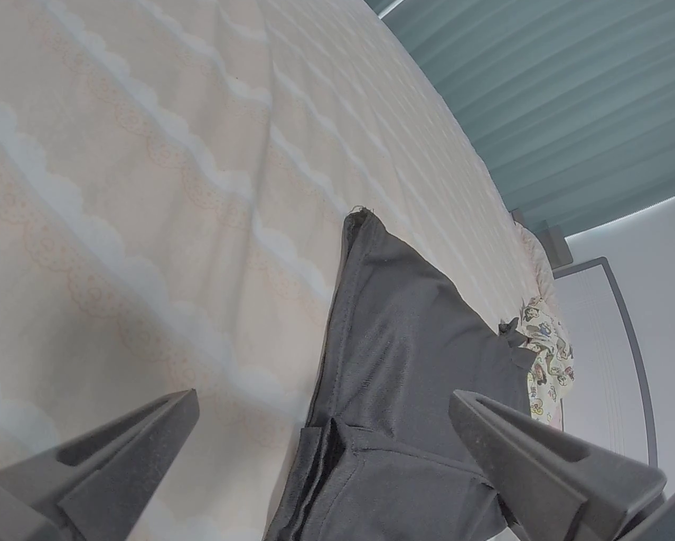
[request] Looking at this photo, what's the depth of point (x=496, y=165)?
[reply] Approximately 146.2 centimetres.
[request] Pick the farther one: point (x=475, y=79) or point (x=467, y=284).
[reply] I'd go with point (x=475, y=79).
[request] point (x=470, y=53) further than 40 centimetres from cam
[reply] Yes.
[request] Point (x=255, y=141) nearer to the lens than point (x=240, y=390)?
[reply] No.
[request] What's the distance from my viewpoint to point (x=387, y=48)?
[reply] 63.0 centimetres from the camera.
[request] how far between point (x=467, y=284) and point (x=475, y=79)
[reply] Looks like 133.8 centimetres.
